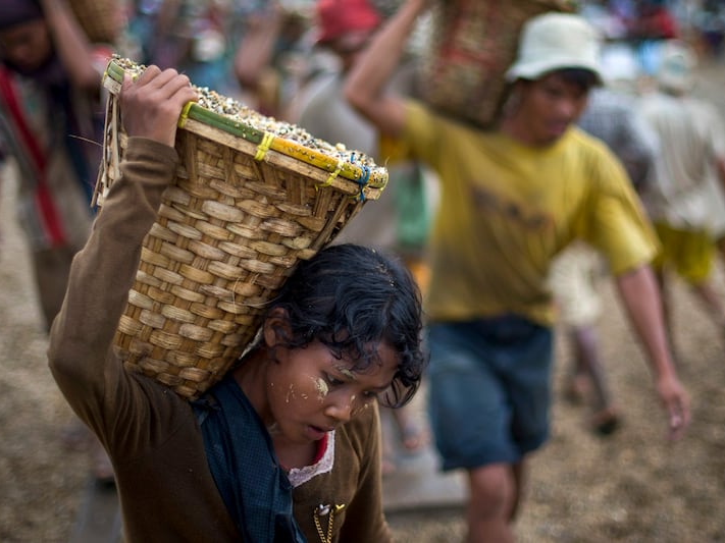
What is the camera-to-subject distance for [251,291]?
160 centimetres

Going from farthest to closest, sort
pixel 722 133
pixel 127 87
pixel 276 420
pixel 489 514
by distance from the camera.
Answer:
pixel 722 133
pixel 489 514
pixel 276 420
pixel 127 87

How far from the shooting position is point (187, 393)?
65.7 inches

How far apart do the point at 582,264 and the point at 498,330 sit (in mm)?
2159

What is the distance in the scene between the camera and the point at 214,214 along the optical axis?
1495mm

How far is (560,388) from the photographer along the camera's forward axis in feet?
17.6

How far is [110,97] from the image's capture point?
1.53 metres

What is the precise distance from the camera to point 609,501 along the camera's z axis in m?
4.10

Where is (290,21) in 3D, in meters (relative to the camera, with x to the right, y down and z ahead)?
(-0.79, -2.73, 9.07)

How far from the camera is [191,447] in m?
1.61

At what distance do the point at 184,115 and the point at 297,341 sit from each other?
0.50 m

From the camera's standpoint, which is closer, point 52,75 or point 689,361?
point 52,75

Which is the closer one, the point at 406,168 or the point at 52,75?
the point at 52,75

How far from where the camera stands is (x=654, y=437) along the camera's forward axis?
4737 millimetres

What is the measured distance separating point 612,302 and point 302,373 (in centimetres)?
575

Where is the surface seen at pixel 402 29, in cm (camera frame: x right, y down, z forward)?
(15, -89, 304)

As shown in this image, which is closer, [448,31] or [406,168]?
[448,31]

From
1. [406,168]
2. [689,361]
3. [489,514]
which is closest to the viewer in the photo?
[489,514]

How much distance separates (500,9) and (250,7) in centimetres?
1119

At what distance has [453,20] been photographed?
3.18 metres

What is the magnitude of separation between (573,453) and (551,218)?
6.54 ft

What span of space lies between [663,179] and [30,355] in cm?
432

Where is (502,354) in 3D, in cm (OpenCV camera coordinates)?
(53, 31, 315)
